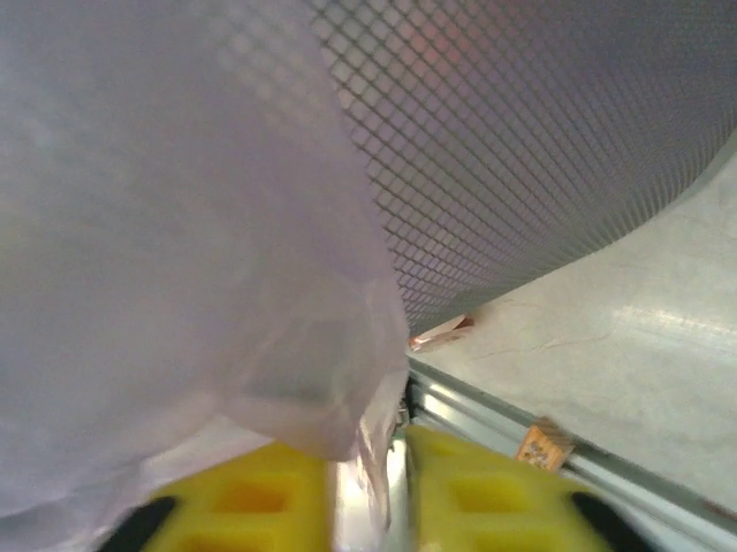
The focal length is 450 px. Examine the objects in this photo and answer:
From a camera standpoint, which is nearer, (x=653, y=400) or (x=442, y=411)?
(x=653, y=400)

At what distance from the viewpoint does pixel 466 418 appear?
1.395 ft

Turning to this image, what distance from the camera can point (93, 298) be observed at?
75 mm

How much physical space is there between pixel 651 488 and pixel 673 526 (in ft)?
0.07

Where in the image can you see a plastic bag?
(371, 460)

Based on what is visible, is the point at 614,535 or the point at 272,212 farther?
the point at 272,212

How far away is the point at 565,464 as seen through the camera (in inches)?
13.18

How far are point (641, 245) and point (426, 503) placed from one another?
23.9 cm

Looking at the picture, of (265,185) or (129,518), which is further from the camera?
(265,185)

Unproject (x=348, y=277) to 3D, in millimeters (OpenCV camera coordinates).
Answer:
(-3, 0, 93)

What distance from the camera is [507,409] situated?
37.4 centimetres

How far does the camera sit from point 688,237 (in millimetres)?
226

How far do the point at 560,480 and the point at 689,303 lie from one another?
0.22 m

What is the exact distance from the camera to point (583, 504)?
60mm

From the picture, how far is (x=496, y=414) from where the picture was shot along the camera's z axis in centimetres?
38.7

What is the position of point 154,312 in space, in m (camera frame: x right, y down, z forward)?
(-0.036, 0.006, 0.079)

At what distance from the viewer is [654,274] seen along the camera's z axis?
0.24 meters

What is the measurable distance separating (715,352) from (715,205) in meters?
0.07
